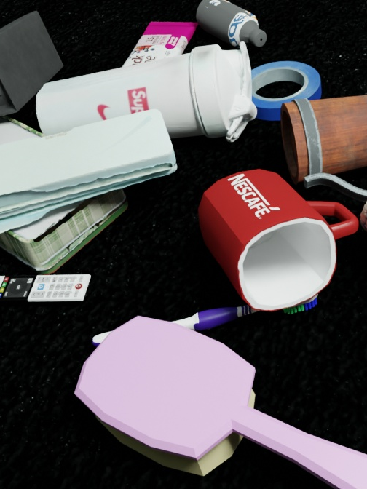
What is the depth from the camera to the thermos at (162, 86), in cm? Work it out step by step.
Edges: (35, 106), (251, 91)
Physical span across the line of sight ≈ 22.9 cm
Apparent span = √((251 − 35)² + (106 − 91)²) = 217 px
Focal length ≈ 670 px
Distance = focal length × physical span ÷ apparent span = 670 × 22.9 ÷ 217 = 70.7 cm
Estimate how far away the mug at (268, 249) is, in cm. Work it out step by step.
Edges: (197, 208), (332, 276)
Physical span across the line of sight ≈ 12.5 cm
Apparent span = √((332 − 197)² + (276 − 208)²) = 151 px
Distance = focal length × physical span ÷ apparent span = 670 × 12.5 ÷ 151 = 55.5 cm
